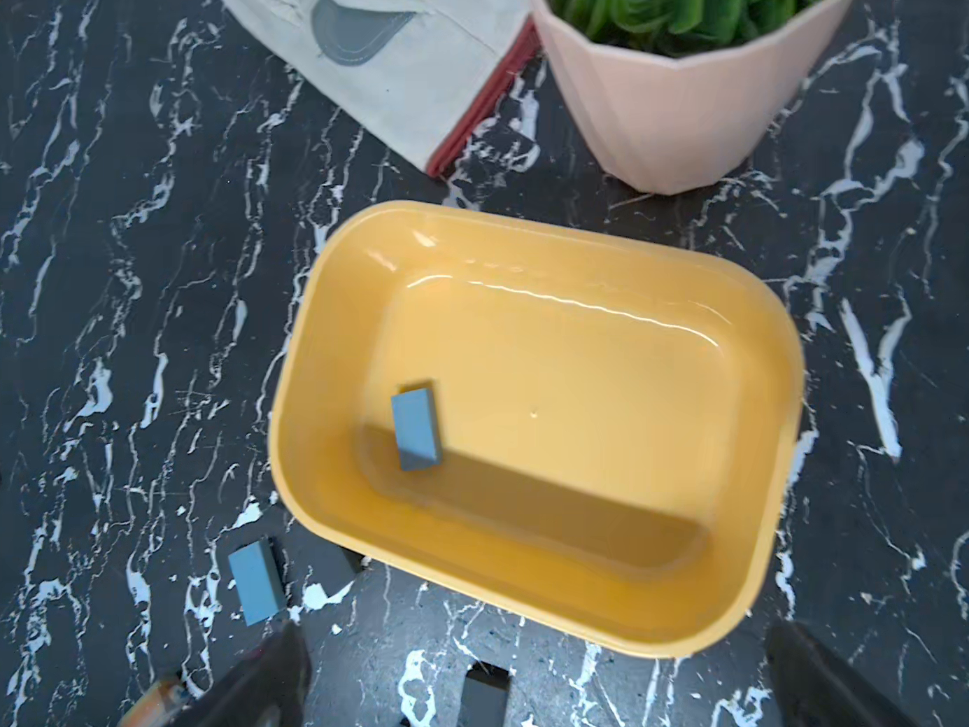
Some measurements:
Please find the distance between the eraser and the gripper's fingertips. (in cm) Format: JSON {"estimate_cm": 20.4}
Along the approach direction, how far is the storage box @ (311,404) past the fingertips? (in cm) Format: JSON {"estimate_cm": 16.7}
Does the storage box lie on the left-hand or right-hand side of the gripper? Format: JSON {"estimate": "left"}
